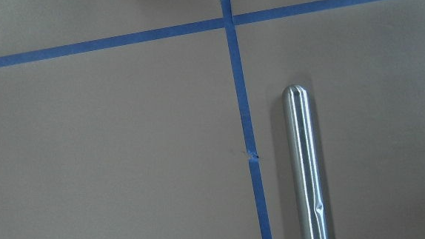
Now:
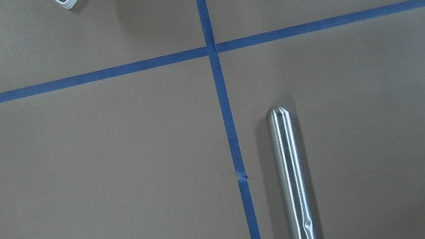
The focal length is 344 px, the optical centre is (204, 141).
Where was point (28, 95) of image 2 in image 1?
[33, 60]
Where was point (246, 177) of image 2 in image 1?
[258, 158]
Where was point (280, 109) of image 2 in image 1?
[298, 87]
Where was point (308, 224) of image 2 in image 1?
[319, 208]
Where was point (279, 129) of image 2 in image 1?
[295, 109]
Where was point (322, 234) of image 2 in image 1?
[332, 219]
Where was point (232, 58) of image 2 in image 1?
[249, 32]
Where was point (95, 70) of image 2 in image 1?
[105, 37]
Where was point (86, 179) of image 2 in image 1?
[91, 151]
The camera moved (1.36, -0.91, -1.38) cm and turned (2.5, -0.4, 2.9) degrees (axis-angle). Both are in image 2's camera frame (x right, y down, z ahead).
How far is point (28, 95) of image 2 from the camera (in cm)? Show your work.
Same point in image 1: (33, 60)
Lens distortion: small
With the camera's turn undone = (33, 60) rotated by (-2.5, 0.4, -2.9) degrees = (34, 84)
Disparity in y = 84 − 95 = -11 px
Pixels from centre = 84 − 141 = -57 px
Depth = (focal length × move down − pixels from centre × move ahead) ÷ disparity = (344 × (-0.91) − (-57) × (-1.38)) ÷ (-11) = (-313.04 − 78.66) ÷ (-11) = -391.7 ÷ (-11) = 35.6 cm
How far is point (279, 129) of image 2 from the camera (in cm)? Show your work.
Same point in image 1: (295, 109)
Lens distortion: small
With the camera's turn undone = (295, 109) rotated by (-2.5, 0.4, -2.9) degrees = (296, 119)
Disparity in x = 296 − 279 = 17 px
Pixels from centre = 296 − 204 = 92 px
Depth = (focal length × move right − pixels from centre × move ahead) ÷ disparity = (344 × 1.36 − 92 × (-1.38)) ÷ 17 = (467.84 − (-126.96)) ÷ 17 = 594.8 ÷ 17 = 35.0 cm
